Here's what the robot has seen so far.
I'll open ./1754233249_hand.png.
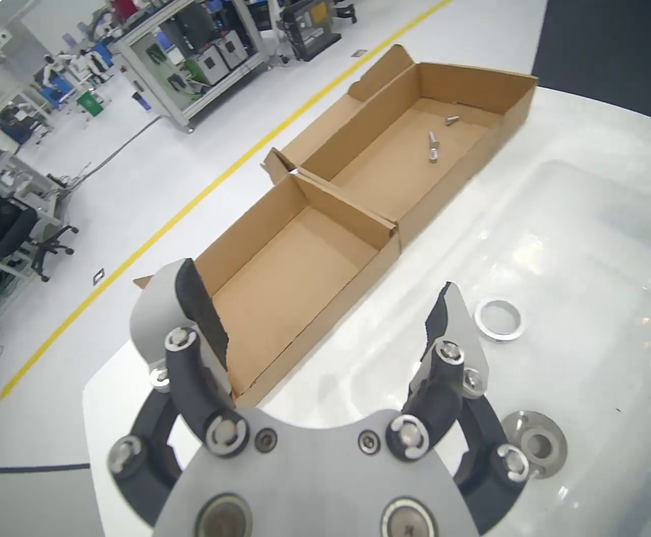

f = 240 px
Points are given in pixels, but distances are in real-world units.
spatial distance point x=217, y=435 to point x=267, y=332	12.0 inches
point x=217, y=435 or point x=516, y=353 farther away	Point x=516, y=353
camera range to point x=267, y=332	14.0 inches
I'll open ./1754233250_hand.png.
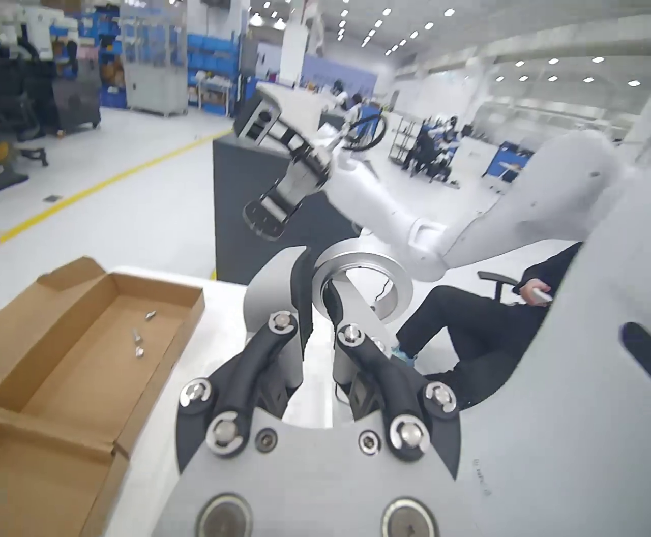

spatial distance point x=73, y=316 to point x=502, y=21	318.4 inches
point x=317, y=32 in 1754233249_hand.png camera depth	97.0 inches
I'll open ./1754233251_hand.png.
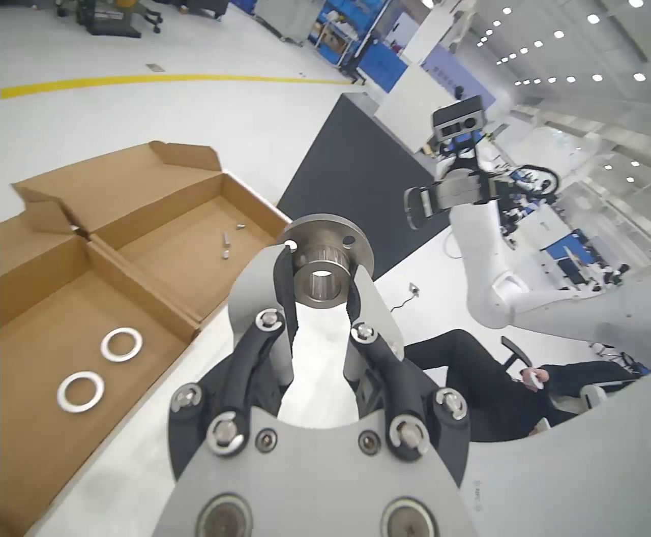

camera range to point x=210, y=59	104.2 inches
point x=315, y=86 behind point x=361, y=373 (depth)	158.1 inches
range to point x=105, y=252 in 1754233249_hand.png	81.8 inches
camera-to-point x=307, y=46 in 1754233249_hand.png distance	97.7 inches
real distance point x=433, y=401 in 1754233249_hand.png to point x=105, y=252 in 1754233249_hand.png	109.4 inches
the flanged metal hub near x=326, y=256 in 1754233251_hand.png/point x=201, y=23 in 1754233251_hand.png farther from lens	Point x=201, y=23 in 1754233251_hand.png
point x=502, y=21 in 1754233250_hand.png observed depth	177.7 inches
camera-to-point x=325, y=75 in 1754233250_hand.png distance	231.1 inches
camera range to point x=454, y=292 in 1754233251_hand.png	105.4 inches
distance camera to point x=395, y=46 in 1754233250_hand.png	235.2 inches
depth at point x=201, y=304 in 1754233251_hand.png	17.4 inches
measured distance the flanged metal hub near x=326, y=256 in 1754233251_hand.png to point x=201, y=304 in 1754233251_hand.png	15.3 inches
